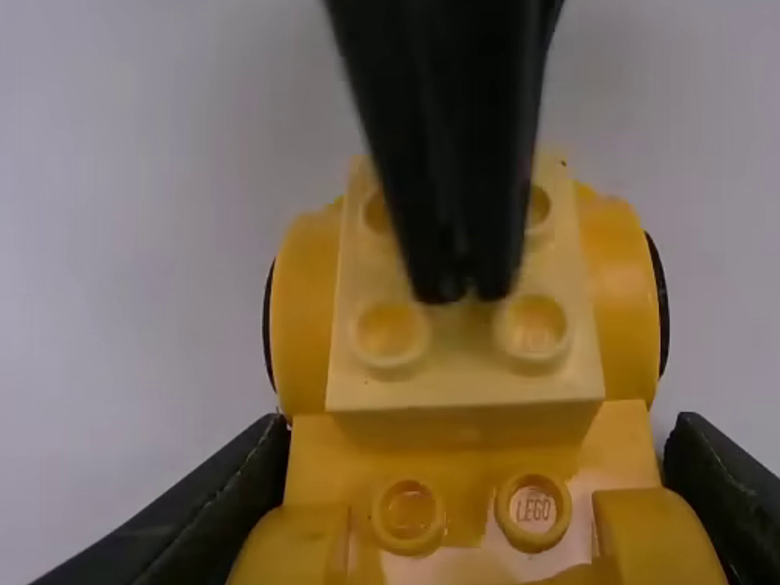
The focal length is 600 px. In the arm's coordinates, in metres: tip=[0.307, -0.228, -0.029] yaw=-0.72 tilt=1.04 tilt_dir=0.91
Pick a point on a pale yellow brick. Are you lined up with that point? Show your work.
Pale yellow brick: at (465, 365)
Where the gripper would land if lowered vertically: (472, 451)
Error right in the image ≈ 0.002 m
Error up in the image ≈ 0.003 m
Image right, in the arm's axes = (cos(yaw), sin(yaw)) = (cos(-0.72), sin(-0.72)) = (0.752, -0.659)
Image up, in the arm's axes = (-sin(yaw), cos(yaw)) = (0.659, 0.752)
Move = error right * image right + error up * image up = 0.002 * (0.752, -0.659) + 0.003 * (0.659, 0.752) = (0.003, 0.001) m
Target = tip + move = (0.307, -0.228) + (0.003, 0.001) = (0.310, -0.227) m
Length of the move = sqrt(0.003^2 + 0.001^2) = 0.003 m
Lined up (within 0.02 m)? 0.003 < 0.02, so yes
